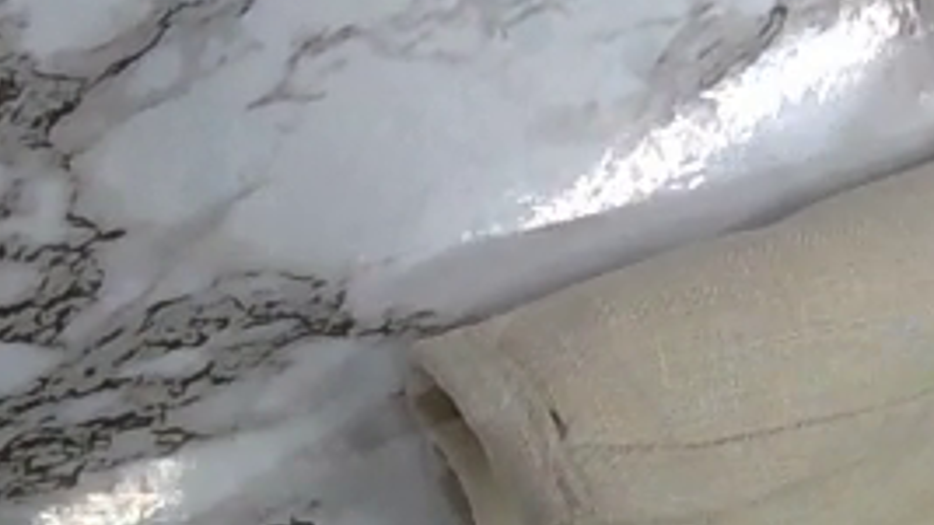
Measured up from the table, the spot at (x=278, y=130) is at 0 millimetres.
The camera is 202 millimetres above the table.
